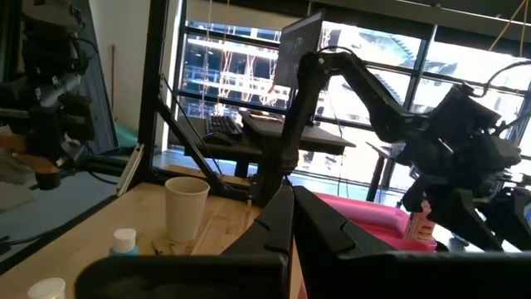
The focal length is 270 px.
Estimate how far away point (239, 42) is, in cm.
342.7
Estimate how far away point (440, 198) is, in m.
0.342
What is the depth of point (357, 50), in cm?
342.0
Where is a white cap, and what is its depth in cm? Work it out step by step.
Pixel: (124, 233)
Edge pixels: (114, 240), (134, 240)
Size in pixels = 134 - 114 = 20 px
Physical size ≈ 2.4 cm
Distance from the camera = focal length · physical size / size in pixels = 270 · 2.4 / 20 = 32.4 cm
